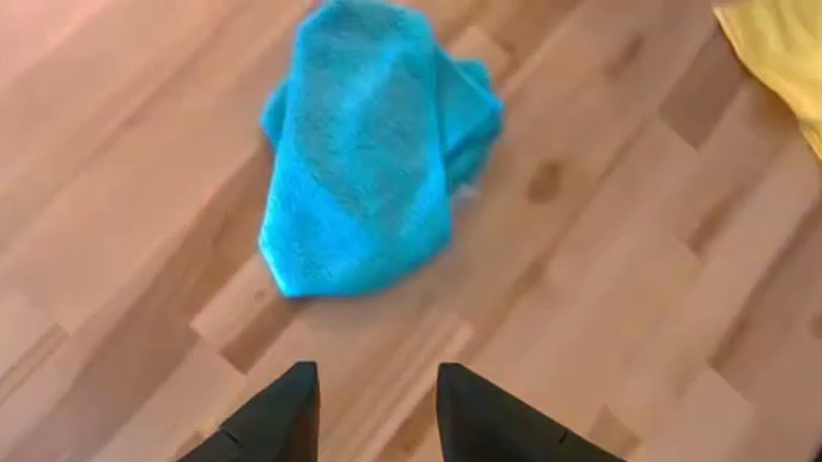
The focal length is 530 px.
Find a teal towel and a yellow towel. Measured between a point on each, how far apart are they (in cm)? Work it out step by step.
Teal towel: at (382, 123), depth: about 31.6 cm
Yellow towel: at (791, 35), depth: about 39.1 cm
Difference across the image: about 32.5 cm
Depth difference = 39.1 - 31.6 = 7.5 cm
Distance = sqrt(difference across the image^2 + depth difference^2) = sqrt(32.5^2 + 7.5^2) = 33.4 cm
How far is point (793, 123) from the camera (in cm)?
38.5
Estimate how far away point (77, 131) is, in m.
0.32
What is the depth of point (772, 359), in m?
0.35
